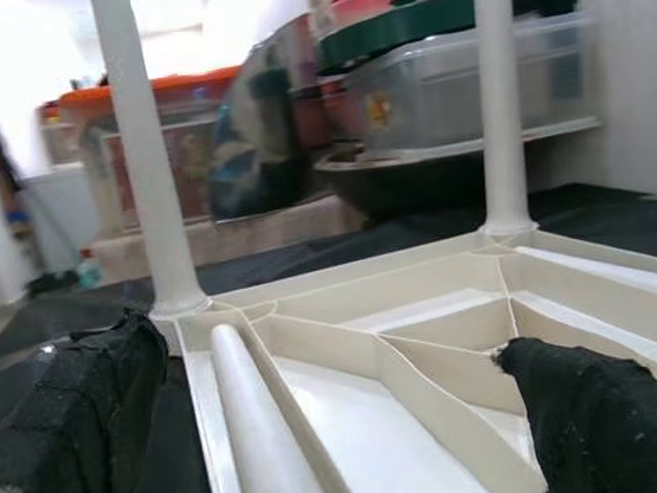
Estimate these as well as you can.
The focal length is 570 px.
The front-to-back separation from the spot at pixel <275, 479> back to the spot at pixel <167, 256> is 9.2 inches.
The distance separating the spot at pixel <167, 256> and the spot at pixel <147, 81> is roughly 5.4 inches.
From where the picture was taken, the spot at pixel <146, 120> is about 17.1 inches away.
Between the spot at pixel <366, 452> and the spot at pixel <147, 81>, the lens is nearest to the spot at pixel <366, 452>.
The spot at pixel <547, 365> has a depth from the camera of 3.5 inches.
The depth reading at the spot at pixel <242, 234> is 42.8 inches.
